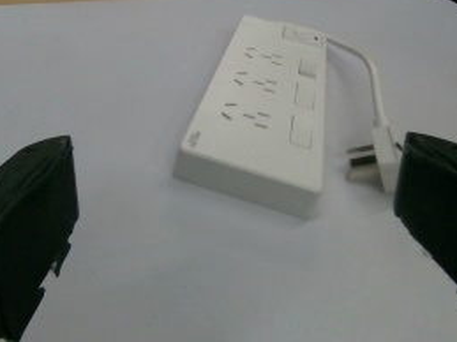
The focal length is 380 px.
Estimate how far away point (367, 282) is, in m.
0.200
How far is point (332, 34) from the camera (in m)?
0.441
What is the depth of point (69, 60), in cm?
31.8
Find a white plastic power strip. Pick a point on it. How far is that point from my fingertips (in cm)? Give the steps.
Where the fingertips would meet: pixel (227, 156), depth ≈ 11.4 cm
White plastic power strip: pixel (253, 143), depth ≈ 23.5 cm
Ahead = object depth - fingertip depth = 23.5 - 11.4 = 12.1 cm
Right of the fingertips ≈ 2.6 cm
Down from the fingertips ≈ 0.0 cm
Distance = √(ahead² + right² + down²) = √(12.1² + 2.6² + 0.0²) = 12.4 cm
